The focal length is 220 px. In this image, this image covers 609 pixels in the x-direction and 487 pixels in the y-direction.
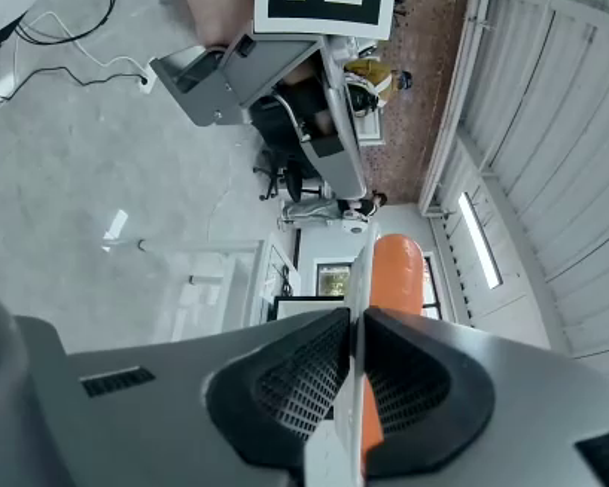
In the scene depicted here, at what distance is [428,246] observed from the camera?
384.7 cm

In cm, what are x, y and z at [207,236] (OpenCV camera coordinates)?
(-78.1, -4.3, 182.6)

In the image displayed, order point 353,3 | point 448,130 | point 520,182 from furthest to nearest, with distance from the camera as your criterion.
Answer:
1. point 448,130
2. point 520,182
3. point 353,3

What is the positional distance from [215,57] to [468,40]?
9.309 ft

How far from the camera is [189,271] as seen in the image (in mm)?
1614

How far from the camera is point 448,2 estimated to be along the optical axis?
1186 millimetres

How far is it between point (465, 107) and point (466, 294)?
9.522 feet

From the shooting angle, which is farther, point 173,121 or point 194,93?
point 173,121

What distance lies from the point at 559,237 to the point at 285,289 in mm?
2152

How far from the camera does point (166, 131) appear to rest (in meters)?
1.292

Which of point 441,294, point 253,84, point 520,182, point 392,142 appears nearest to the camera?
point 253,84

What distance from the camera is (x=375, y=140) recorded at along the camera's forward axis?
1.960m

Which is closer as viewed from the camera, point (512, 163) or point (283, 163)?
point (512, 163)

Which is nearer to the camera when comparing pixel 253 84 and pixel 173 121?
pixel 253 84

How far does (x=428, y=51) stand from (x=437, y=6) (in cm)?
53.9

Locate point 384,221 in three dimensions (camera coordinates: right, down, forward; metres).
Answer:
(1.604, -0.421, 4.308)

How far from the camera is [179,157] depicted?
1.448 metres

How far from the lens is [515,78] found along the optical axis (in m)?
1.190

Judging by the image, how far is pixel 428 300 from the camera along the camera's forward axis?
3595mm

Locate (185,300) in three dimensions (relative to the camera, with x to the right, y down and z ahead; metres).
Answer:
(-0.828, 0.405, 1.558)

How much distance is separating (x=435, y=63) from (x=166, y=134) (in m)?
2.904

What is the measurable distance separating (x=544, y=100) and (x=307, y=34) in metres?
2.382

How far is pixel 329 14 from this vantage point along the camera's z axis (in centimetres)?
7.5
